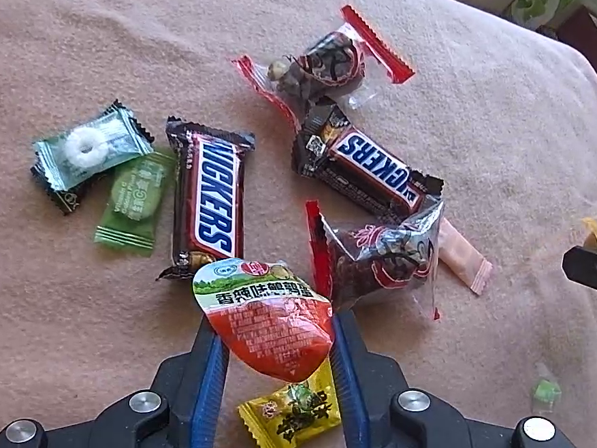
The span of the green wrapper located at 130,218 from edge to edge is 2 cm.
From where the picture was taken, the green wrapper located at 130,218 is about 16 cm away.
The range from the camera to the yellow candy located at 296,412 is 15 cm.
